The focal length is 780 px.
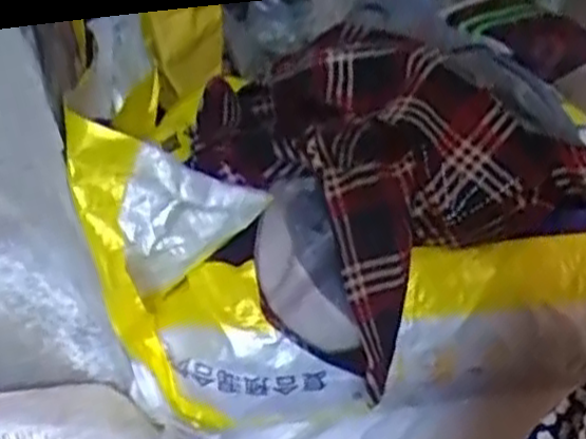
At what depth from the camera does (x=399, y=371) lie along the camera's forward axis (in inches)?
20.37

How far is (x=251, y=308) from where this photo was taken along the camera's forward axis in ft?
1.68

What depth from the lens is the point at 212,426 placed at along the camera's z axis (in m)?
0.55

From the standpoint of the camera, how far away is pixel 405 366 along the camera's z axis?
1.699 ft

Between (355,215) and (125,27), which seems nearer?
(355,215)

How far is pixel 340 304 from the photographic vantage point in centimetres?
50.1

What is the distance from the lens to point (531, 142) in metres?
0.49

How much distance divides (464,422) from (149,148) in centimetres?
31.5

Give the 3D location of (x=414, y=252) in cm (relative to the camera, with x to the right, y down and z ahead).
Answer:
(8.0, 2.2, 51.0)

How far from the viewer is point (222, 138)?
528 millimetres

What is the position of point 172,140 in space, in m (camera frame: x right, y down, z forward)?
(-0.090, -0.059, 0.587)

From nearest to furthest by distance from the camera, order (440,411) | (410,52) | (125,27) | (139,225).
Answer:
(139,225), (410,52), (440,411), (125,27)

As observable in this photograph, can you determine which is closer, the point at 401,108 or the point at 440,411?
the point at 401,108

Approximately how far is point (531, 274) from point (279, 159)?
0.630ft

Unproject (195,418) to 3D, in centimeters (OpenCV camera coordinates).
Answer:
(-6.8, 14.0, 55.2)

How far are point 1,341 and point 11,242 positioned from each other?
7.6cm

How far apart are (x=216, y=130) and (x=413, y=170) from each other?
0.444 ft

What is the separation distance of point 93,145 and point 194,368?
0.17m

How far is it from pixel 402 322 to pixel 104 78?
337 millimetres

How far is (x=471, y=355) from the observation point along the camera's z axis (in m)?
0.53

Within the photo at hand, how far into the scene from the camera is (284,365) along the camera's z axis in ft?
1.67

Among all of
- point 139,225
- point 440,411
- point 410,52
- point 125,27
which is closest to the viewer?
point 139,225
